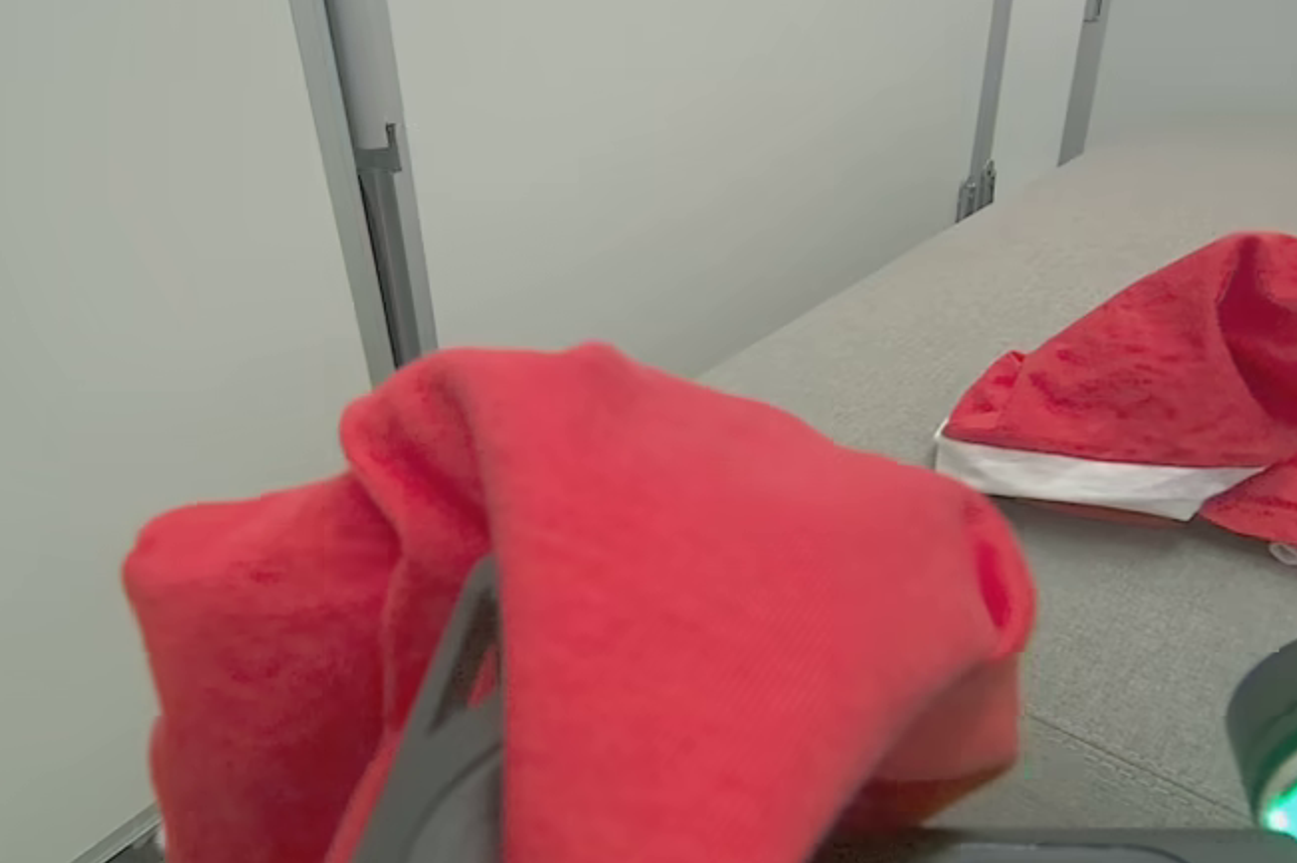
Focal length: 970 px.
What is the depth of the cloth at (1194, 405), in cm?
40.6
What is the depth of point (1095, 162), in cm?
98.4
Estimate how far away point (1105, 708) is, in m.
0.39
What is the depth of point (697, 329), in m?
1.07
